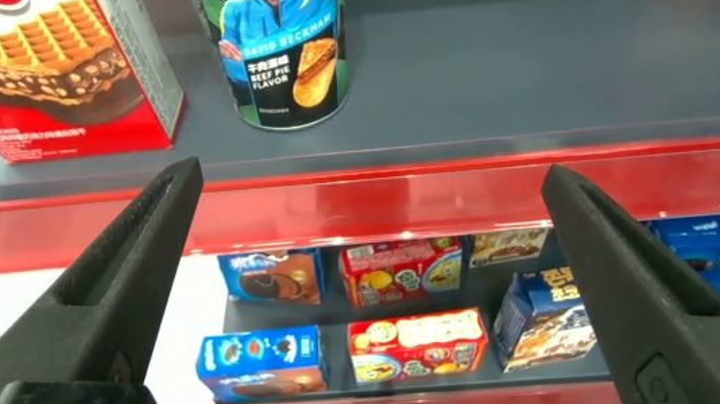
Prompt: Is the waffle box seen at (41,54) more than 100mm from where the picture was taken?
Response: Yes.

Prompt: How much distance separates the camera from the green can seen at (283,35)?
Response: 190mm.

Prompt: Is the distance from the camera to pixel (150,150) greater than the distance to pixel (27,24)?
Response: Yes.

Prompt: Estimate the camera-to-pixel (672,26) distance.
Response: 261mm.

